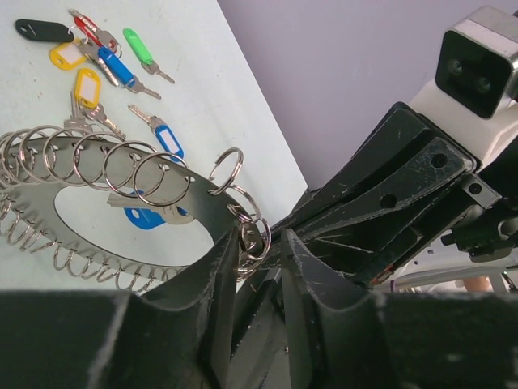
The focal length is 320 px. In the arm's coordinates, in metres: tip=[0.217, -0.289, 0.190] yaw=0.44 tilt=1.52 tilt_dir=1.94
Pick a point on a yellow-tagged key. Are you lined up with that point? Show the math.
Yellow-tagged key: pixel (87, 91)
Going straight down, the gripper lands at: (64, 302)
Error right in the picture ≈ -0.050 m, after correcting for the viewing angle (in raw pixels, the point is right of the landing spot)
Error up in the picture ≈ 0.193 m
Picture right, in the arm's axes = (cos(yaw), sin(yaw)) = (cos(0.44), sin(0.44)) = (0.905, 0.426)
Picture up, in the arm's axes = (-sin(yaw), cos(yaw)) = (-0.426, 0.905)
Move = error right × picture right + error up × picture up = -0.050 × (0.905, 0.426) + 0.193 × (-0.426, 0.905) = (-0.127, 0.153) m
Goal = tip + move = (0.217, -0.289) + (-0.127, 0.153) = (0.090, -0.136) m
Distance to move = √((-0.127)² + 0.153²) = 0.199 m
Lined up (within 0.02 m)? 0.199 ≥ 0.02, so no
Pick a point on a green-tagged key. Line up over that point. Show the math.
Green-tagged key: pixel (133, 40)
Going straight down, the gripper lands at: (64, 302)
Error right in the picture ≈ -0.029 m, after correcting for the viewing angle (in raw pixels, the point is right of the landing spot)
Error up in the picture ≈ 0.313 m
Picture right, in the arm's axes = (cos(yaw), sin(yaw)) = (cos(0.44), sin(0.44)) = (0.905, 0.426)
Picture up, in the arm's axes = (-sin(yaw), cos(yaw)) = (-0.426, 0.905)
Move = error right × picture right + error up × picture up = -0.029 × (0.905, 0.426) + 0.313 × (-0.426, 0.905) = (-0.160, 0.271) m
Goal = tip + move = (0.217, -0.289) + (-0.160, 0.271) = (0.057, -0.018) m
Distance to move = √((-0.160)² + 0.271²) = 0.315 m
Lined up already (within 0.02 m)? 0.315 ≥ 0.02, so no
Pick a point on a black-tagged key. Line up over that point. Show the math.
Black-tagged key: pixel (33, 30)
Going straight down, the gripper lands at: (64, 302)
Error right in the picture ≈ -0.108 m
Error up in the picture ≈ 0.214 m
Picture right, in the arm's axes = (cos(yaw), sin(yaw)) = (cos(0.44), sin(0.44)) = (0.905, 0.426)
Picture up, in the arm's axes = (-sin(yaw), cos(yaw)) = (-0.426, 0.905)
Move = error right × picture right + error up × picture up = -0.108 × (0.905, 0.426) + 0.214 × (-0.426, 0.905) = (-0.189, 0.148) m
Goal = tip + move = (0.217, -0.289) + (-0.189, 0.148) = (0.028, -0.141) m
Distance to move = √((-0.189)² + 0.148²) = 0.240 m
Lined up already (within 0.02 m)? 0.240 ≥ 0.02, so no
